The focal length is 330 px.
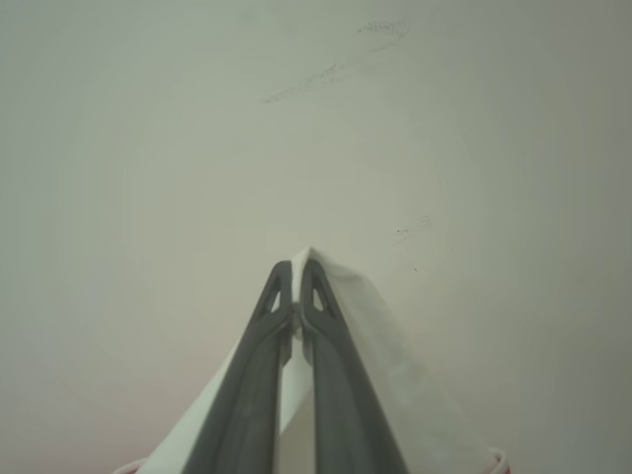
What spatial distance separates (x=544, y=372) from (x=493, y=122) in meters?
0.211

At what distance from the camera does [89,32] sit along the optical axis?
0.287m

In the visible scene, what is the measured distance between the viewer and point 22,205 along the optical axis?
301 mm

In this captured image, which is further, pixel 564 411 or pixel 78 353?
pixel 78 353

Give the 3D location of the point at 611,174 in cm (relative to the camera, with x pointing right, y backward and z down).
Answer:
(24.2, -26.6, -5.1)

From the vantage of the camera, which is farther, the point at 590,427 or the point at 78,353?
the point at 78,353

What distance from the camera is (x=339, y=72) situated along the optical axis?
0.961 ft

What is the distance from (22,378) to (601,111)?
1.978 feet

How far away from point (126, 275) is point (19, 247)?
0.382 feet

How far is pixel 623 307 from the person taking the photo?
25.0cm

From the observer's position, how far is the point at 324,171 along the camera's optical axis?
31.0 centimetres

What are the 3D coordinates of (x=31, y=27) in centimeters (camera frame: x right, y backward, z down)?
(-25.6, -28.8, -19.0)

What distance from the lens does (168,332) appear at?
31.4cm

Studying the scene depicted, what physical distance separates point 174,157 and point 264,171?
80mm

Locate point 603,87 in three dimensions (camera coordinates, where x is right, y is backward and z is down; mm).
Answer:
(238, -271, -124)

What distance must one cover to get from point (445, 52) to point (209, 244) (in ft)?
0.883

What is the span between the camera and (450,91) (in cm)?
29.1

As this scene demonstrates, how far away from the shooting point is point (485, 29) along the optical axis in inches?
11.15

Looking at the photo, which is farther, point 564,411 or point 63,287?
point 63,287

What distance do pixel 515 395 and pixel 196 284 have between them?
28.8cm

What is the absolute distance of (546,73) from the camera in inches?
10.99
